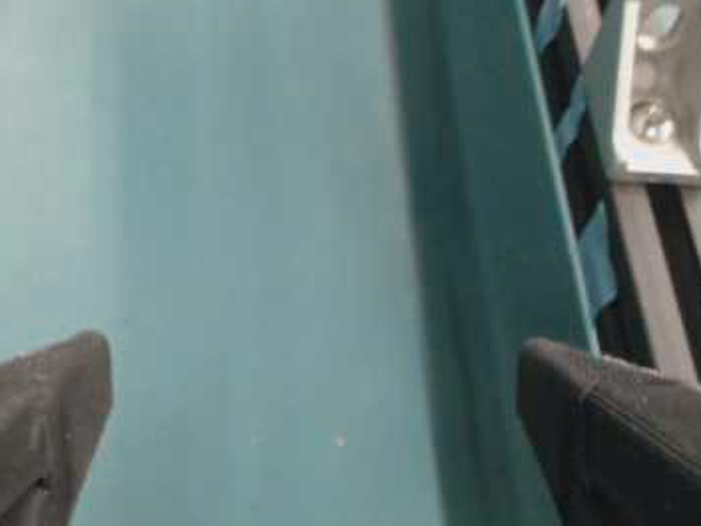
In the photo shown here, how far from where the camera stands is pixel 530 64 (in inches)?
11.71

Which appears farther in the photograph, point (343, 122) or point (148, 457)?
point (343, 122)

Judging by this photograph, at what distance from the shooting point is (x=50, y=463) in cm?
14.3

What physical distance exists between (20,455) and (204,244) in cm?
12.2

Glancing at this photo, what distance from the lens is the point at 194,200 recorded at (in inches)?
10.15

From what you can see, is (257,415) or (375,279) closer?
(257,415)

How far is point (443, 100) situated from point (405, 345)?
6.9cm

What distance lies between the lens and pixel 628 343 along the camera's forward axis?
0.215 metres

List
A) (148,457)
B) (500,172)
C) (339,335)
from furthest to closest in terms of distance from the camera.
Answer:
1. (500,172)
2. (339,335)
3. (148,457)

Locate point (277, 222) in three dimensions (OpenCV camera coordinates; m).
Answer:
(-0.015, -0.008, 0.257)

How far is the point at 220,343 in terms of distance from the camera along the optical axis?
9.32 inches

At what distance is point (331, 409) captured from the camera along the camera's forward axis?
23.1cm

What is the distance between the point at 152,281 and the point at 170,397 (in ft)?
0.087

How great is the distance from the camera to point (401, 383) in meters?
0.237

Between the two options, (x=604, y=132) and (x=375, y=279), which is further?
(x=375, y=279)

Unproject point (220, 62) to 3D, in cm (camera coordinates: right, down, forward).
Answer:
(-2.9, -4.5, 28.4)

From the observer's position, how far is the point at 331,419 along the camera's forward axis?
0.230 metres

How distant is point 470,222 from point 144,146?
7.0 cm

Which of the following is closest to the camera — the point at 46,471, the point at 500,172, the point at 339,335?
the point at 46,471

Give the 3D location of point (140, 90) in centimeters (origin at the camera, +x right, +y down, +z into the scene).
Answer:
(-4.6, -3.7, 27.5)

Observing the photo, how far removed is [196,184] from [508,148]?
70 millimetres

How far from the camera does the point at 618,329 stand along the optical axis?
0.718 ft

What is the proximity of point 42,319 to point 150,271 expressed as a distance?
0.076 feet
